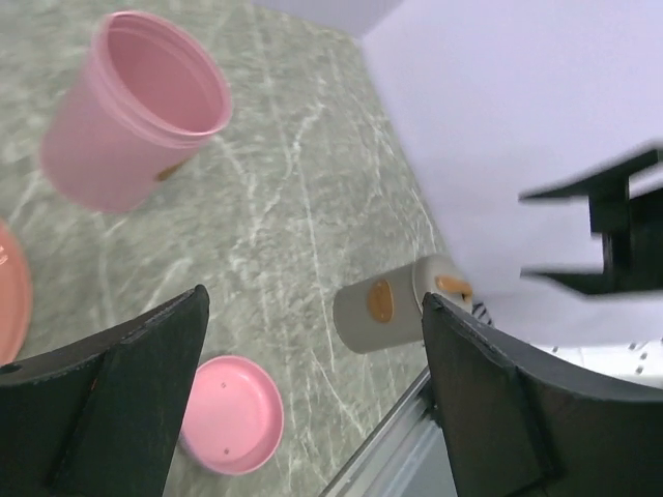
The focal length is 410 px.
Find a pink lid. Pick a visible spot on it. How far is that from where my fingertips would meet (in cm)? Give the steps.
Where the fingertips would meet: at (313, 299), depth ~ 14.9 cm
Pink lid: at (233, 416), depth ~ 41.3 cm
Forward = object depth - fingertip depth = 41.3 - 14.9 = 26.4 cm
Right of the fingertips ~ -9.3 cm
Down from the fingertips ~ 15.2 cm
Distance = sqrt(forward**2 + right**2 + down**2) = sqrt(26.4**2 + (-9.3)**2 + 15.2**2) = 31.9 cm
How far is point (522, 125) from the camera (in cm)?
83.4
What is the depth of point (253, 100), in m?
0.612
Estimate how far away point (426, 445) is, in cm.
63.8
